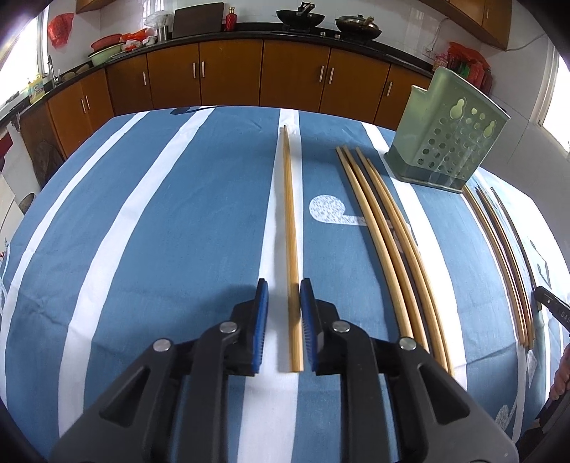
### What depth would a depth sensor at the camera report for the spot at pixel [337, 197]? Roughly is fine. Answer in a sentence.
The range from the camera to the spot at pixel [337, 197] is 0.19 metres.

### Is the camera closer to the spot at pixel [250, 89] than to the spot at pixel [298, 309]?
nope

### How far back from the lens is the spot at pixel [446, 355]? Roughly is fine. Answer in a sentence.
In this image, the depth of the spot at pixel [446, 355] is roughly 0.10 metres.

### Can you estimate how far the spot at pixel [250, 89] is from the spot at pixel [446, 355]? Roughly is fine. Answer in a sentence.
The straight-line distance between the spot at pixel [446, 355] and the spot at pixel [250, 89] is 1.39 metres.

### What's the camera depth reading for the spot at pixel [191, 216]? Roughly is fine. Answer in a sentence.
In camera coordinates, the spot at pixel [191, 216] has a depth of 0.15 metres.

### Estimate the distance from the camera to the spot at pixel [390, 326]. Roughly is fine. Answer in a sentence.
In camera coordinates, the spot at pixel [390, 326] has a depth of 0.12 metres.

### What's the distance to the spot at pixel [112, 219] from the camera position? Roughly is fine. Answer in a sentence.
From where the picture was taken, the spot at pixel [112, 219] is about 0.14 metres away.

